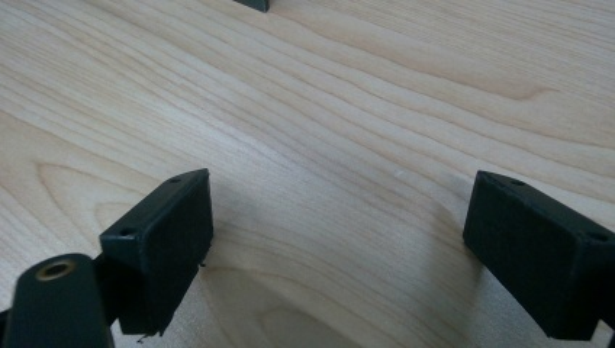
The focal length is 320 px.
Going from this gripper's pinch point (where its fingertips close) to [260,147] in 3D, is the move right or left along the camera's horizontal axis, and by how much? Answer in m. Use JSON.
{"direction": "left", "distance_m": 0.026}

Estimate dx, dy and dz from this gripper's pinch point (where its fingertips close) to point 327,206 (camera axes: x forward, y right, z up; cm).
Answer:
(-0.6, -0.2, -0.5)

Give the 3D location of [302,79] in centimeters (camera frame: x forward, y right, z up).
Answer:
(13.2, -0.2, 4.0)

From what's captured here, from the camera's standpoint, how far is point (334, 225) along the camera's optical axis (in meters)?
0.10

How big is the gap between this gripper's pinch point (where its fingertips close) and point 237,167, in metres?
0.04

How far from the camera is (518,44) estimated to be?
0.14 metres

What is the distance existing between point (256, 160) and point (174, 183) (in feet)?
0.13

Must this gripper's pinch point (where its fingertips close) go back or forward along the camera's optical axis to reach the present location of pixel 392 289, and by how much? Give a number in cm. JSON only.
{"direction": "back", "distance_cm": 1.8}

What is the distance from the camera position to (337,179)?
0.11m

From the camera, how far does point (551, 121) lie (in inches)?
4.78

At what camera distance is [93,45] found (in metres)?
0.14

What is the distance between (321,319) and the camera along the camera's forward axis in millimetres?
91

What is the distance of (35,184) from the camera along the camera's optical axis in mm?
112

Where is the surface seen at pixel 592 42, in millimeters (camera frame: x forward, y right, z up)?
(141, 128, 59)

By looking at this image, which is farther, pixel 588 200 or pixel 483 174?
pixel 588 200

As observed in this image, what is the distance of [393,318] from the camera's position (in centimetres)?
9.1

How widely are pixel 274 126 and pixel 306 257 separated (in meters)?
0.05

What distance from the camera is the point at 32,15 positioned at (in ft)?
0.51

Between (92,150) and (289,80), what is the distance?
8.1cm

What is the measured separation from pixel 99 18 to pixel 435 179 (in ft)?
0.56

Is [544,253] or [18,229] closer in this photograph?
[544,253]

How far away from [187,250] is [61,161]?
7.7 cm

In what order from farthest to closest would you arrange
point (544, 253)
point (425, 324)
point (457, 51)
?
point (457, 51), point (425, 324), point (544, 253)

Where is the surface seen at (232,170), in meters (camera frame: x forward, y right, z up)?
(0.113, -0.027, 0.001)

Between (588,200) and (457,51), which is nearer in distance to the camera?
(588,200)

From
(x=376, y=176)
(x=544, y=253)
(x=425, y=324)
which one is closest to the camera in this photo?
(x=544, y=253)

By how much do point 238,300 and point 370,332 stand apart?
3.9cm
